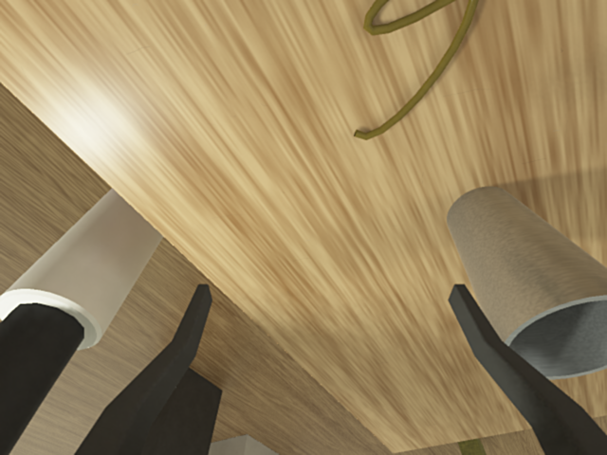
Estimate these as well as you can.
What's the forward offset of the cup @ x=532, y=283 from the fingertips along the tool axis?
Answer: 2.0 cm
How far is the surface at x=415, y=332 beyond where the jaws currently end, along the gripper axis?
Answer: 11.3 cm
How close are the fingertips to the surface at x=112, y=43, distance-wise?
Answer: 17.9 cm
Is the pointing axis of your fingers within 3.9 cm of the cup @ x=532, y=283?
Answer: No
